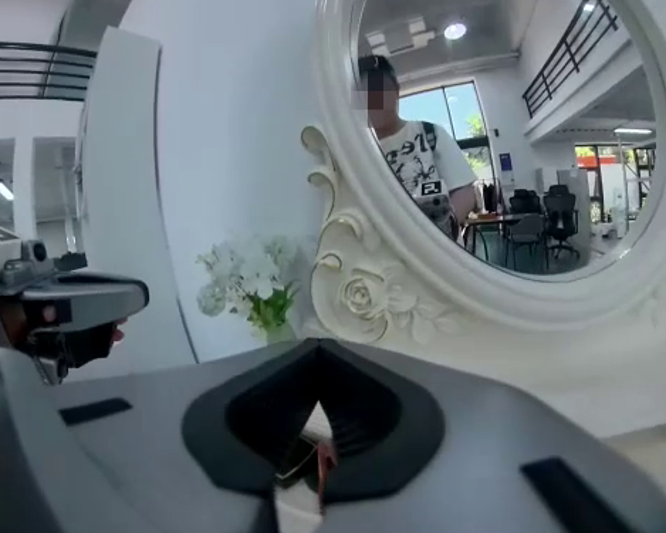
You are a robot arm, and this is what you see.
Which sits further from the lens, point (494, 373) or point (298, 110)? Point (298, 110).
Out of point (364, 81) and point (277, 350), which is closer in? Point (277, 350).
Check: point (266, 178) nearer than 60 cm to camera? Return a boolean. True
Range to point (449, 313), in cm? 24.6 cm.
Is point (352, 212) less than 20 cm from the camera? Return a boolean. False
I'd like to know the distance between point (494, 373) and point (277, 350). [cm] 28.6 cm.
